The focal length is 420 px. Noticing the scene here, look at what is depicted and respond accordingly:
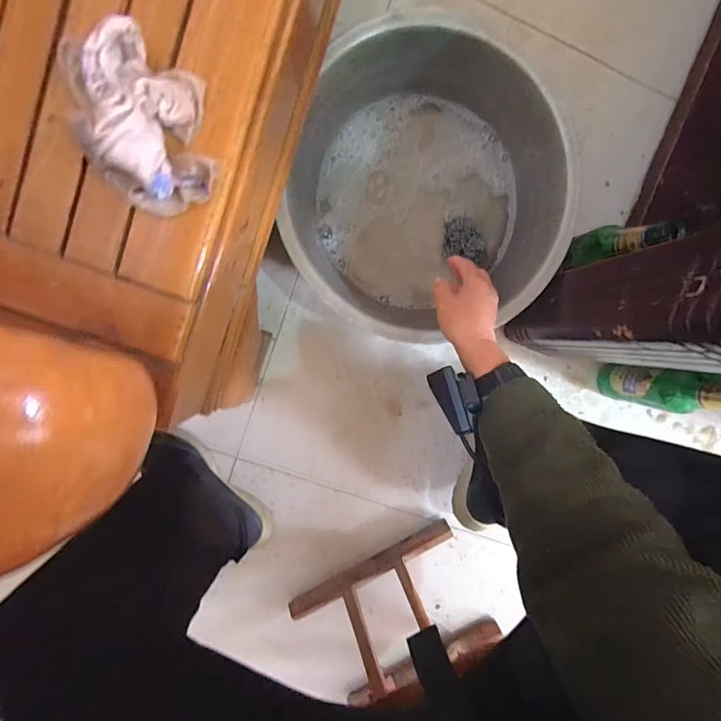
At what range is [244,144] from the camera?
0.36m

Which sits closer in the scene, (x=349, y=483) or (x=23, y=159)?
(x=23, y=159)

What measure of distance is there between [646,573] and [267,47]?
475 mm

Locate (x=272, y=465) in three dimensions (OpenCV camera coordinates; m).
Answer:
(-0.155, 0.190, 0.732)

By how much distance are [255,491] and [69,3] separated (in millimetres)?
624

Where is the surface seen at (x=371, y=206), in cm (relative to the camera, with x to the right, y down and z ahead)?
(1.8, -23.3, 67.5)

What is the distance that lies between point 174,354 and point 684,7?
0.93 meters

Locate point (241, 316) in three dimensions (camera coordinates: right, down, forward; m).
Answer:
(-0.139, -0.047, 0.502)

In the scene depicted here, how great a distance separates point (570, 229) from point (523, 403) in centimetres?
34.6

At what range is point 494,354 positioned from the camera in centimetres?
41.4

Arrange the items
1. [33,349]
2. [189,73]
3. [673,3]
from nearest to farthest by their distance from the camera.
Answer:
[33,349], [189,73], [673,3]

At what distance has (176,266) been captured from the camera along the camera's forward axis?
0.35 meters

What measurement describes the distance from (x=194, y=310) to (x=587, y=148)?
0.70m

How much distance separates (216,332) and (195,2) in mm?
257

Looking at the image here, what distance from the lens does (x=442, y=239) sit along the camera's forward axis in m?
0.69

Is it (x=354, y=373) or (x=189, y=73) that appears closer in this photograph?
(x=189, y=73)

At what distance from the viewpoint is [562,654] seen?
28.1 centimetres

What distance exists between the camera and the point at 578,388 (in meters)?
0.75

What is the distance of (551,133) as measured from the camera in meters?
0.60

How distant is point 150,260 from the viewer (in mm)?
353

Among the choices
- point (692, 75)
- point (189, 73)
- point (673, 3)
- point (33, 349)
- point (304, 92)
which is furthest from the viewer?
point (673, 3)

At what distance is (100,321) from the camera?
1.146 feet

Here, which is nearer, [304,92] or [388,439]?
[304,92]
